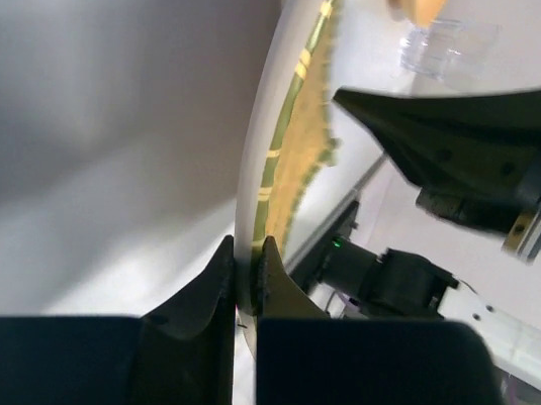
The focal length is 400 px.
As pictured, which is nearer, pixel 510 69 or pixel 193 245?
pixel 193 245

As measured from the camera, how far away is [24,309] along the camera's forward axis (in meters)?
0.146

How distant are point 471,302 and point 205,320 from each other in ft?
1.415

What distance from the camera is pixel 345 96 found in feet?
0.779

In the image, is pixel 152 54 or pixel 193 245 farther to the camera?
pixel 193 245

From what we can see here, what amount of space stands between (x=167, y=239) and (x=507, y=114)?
0.175 meters

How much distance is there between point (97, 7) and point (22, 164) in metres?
0.055

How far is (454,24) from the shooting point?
1.496 feet

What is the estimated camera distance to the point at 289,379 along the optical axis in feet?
0.102

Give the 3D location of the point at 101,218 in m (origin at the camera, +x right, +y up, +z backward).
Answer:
(-0.069, -0.007, -0.161)

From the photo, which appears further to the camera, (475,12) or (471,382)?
(475,12)

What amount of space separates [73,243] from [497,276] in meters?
0.745

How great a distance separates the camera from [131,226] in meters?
0.179

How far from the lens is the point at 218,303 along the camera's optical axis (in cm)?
8.5

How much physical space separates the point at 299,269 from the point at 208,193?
0.788 feet

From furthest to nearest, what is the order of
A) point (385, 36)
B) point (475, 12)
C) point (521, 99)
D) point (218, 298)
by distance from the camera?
point (475, 12), point (385, 36), point (521, 99), point (218, 298)

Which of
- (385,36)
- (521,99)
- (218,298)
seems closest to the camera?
(218,298)

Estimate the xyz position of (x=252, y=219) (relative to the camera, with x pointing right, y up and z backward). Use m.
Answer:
(-0.005, -0.005, -0.108)

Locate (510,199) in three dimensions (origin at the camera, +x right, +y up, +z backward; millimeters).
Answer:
(107, 1, -177)

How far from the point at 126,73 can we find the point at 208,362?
0.123 metres

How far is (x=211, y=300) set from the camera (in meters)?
0.086

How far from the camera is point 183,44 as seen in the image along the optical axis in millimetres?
162

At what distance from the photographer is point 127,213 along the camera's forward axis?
17.4 cm
